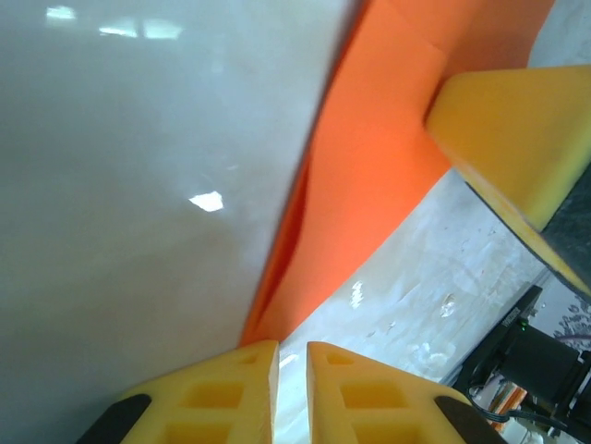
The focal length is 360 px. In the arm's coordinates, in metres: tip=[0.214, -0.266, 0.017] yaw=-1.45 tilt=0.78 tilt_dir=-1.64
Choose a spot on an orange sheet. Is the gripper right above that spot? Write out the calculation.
Orange sheet: pixel (369, 176)
Where the gripper would land: (280, 347)
Error right in the image: about 0.028 m
Error up in the image: about 0.041 m
Image right, in the arm's axes = (cos(yaw), sin(yaw)) = (cos(-1.45), sin(-1.45)) = (0.121, -0.993)
Image up, in the arm's axes = (-sin(yaw), cos(yaw)) = (0.993, 0.121)
Move = error right * image right + error up * image up = 0.028 * (0.121, -0.993) + 0.041 * (0.993, 0.121) = (0.044, -0.023) m
Goal = tip + move = (0.214, -0.266) + (0.044, -0.023) = (0.258, -0.289) m
Length of the move = sqrt(0.044^2 + (-0.023)^2) = 0.050 m
Lined up (within 0.02 m)? 0.050 >= 0.02, so no
